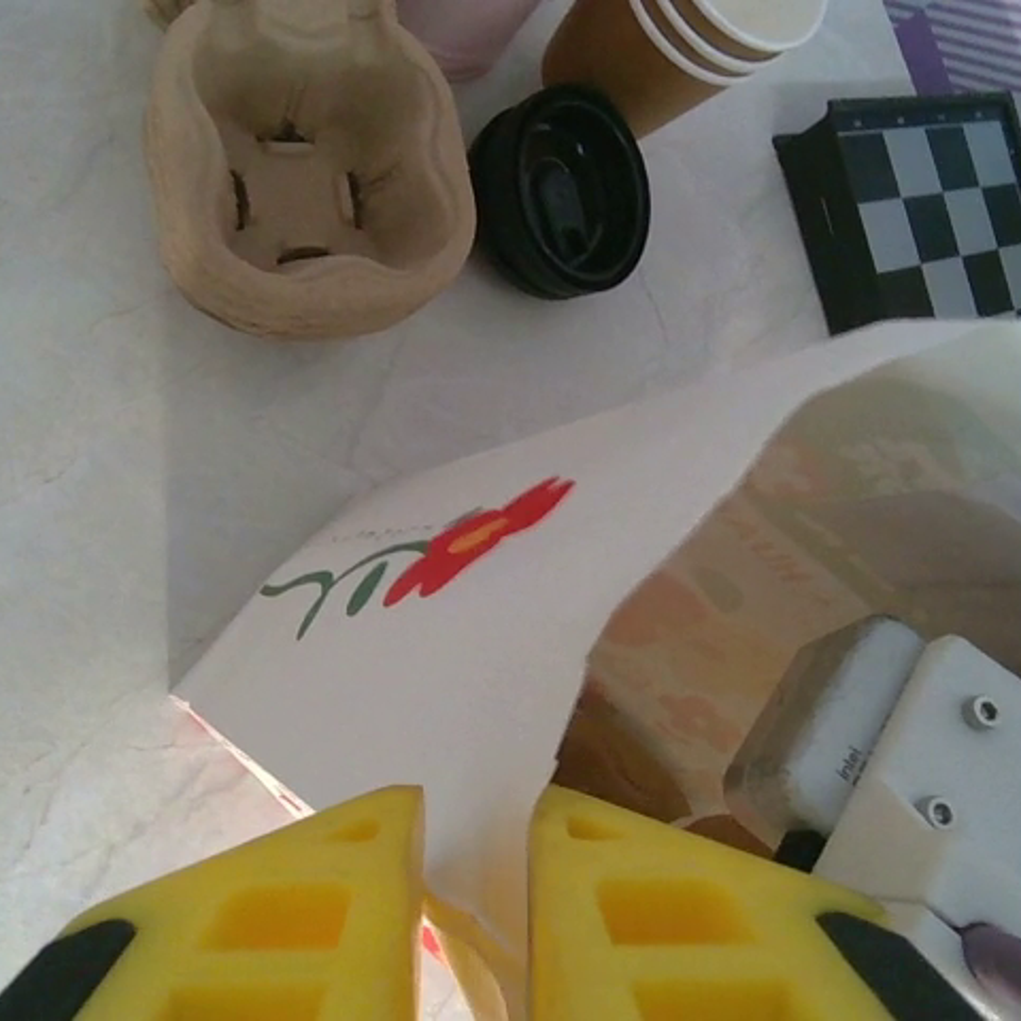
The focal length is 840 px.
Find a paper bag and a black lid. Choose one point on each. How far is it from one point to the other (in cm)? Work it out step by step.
Paper bag: at (922, 473), depth ≈ 16.8 cm
Black lid: at (556, 164), depth ≈ 38.7 cm
Difference in the image plane ≈ 16.1 cm
Depth difference = 38.7 − 16.8 = 21.9 cm
Total distance = √(difference in the image plane² + depth difference²) = √(16.1² + 21.9²) = 27.2 cm
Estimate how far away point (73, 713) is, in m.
0.30
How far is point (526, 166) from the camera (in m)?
0.36
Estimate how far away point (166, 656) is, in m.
0.32
